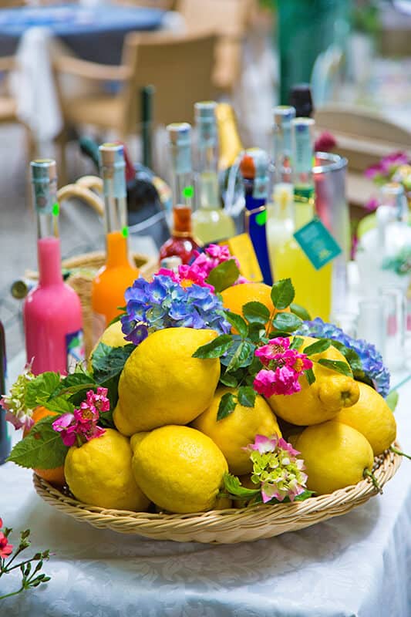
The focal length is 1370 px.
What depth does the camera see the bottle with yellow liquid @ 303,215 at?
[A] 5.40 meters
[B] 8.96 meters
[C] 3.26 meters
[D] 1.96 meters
D
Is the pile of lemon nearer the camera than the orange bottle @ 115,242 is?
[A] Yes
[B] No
A
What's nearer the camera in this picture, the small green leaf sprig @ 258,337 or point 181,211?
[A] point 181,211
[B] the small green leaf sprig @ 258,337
B
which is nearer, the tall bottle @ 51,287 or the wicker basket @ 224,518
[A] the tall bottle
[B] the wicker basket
B
